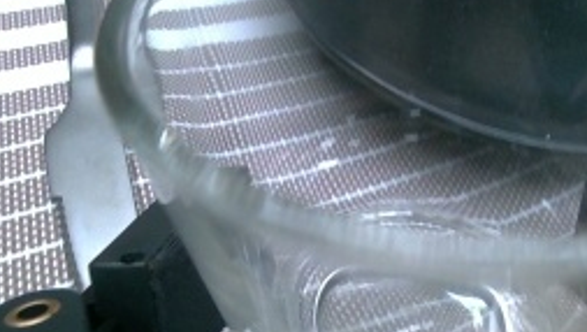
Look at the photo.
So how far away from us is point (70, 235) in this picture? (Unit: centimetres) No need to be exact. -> Approximately 14 cm
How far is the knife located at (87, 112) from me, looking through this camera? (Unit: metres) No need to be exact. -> Approximately 0.16 m
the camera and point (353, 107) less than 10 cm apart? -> No
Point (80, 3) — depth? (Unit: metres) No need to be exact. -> Approximately 0.20 m
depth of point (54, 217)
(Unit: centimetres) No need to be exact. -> Approximately 14 cm
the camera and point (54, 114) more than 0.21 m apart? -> No
